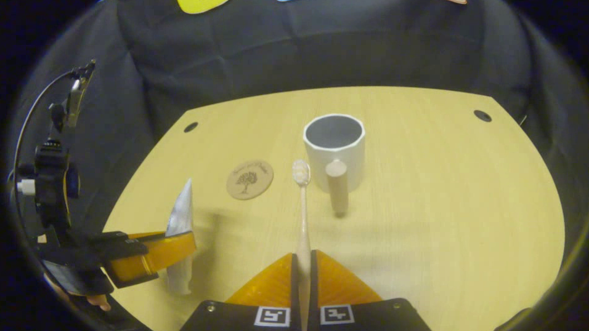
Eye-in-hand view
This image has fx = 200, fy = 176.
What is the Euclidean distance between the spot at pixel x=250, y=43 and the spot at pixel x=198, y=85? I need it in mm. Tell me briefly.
Best guess: 322 mm.
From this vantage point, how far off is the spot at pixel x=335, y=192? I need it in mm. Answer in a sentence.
That's 204 mm.
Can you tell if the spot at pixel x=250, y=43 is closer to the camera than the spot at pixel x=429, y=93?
No.
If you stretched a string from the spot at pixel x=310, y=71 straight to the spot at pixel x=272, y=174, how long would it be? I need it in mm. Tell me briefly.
Just about 457 mm.
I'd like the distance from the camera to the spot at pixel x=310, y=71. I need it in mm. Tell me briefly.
About 585 mm.
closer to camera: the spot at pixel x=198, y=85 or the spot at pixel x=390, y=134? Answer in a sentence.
The spot at pixel x=390, y=134 is closer to the camera.
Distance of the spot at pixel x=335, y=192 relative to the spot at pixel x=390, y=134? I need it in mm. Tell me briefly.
Looks like 223 mm.
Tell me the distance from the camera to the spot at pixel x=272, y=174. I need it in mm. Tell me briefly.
Maybe 330 mm.
